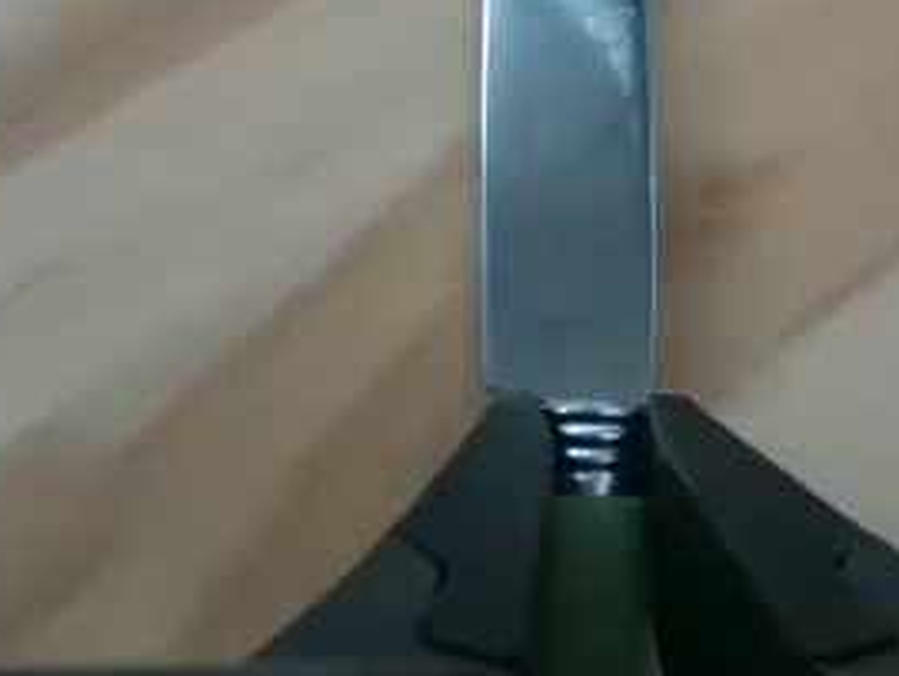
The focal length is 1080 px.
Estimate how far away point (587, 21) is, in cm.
11.8
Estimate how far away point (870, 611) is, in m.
0.064
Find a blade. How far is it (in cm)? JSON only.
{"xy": [564, 114], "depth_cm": 11.6}
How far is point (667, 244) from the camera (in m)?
0.116
